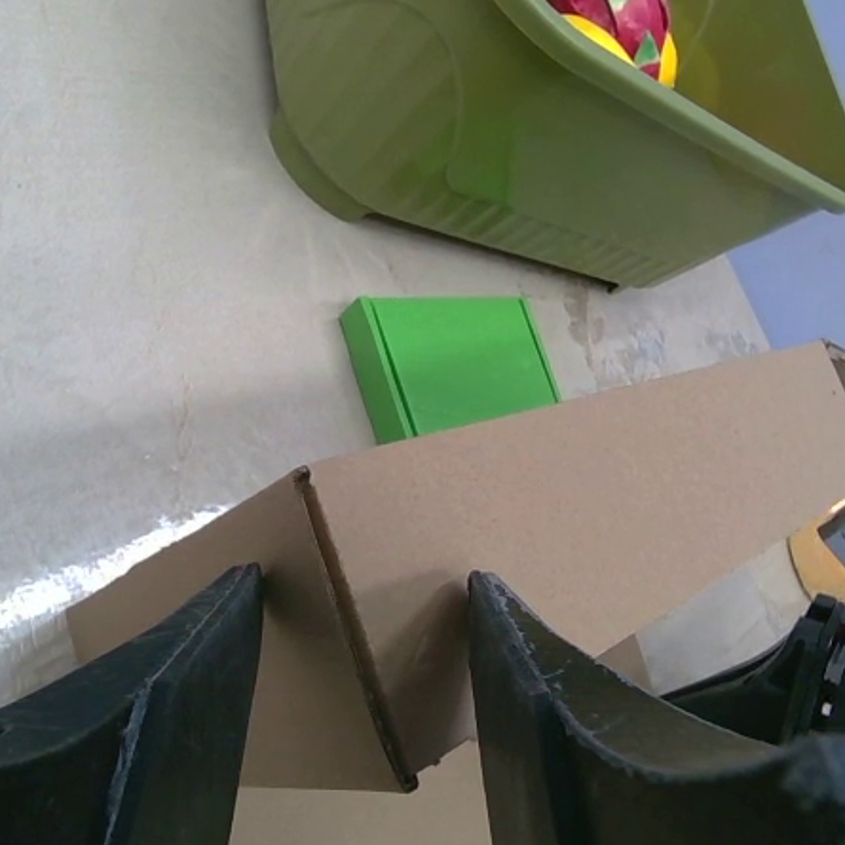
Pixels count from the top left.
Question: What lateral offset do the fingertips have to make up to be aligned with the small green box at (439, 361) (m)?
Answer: 0.029m right, roughly.

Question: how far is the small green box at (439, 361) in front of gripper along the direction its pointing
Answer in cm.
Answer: About 22.2cm.

